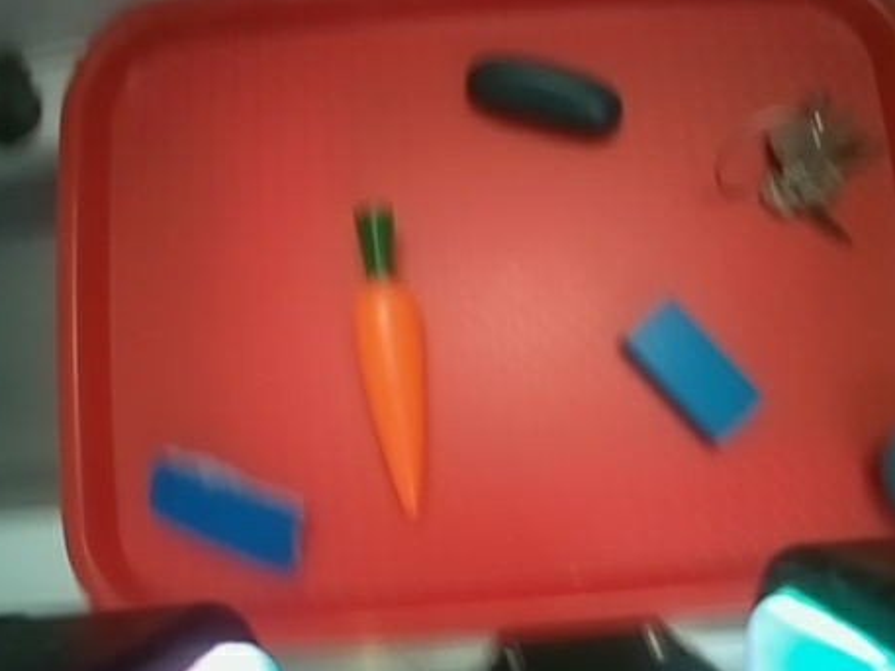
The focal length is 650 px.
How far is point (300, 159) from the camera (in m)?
0.28
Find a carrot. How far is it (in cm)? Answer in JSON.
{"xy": [386, 321], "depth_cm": 25.4}
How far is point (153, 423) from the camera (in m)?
0.27
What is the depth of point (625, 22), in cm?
29.4
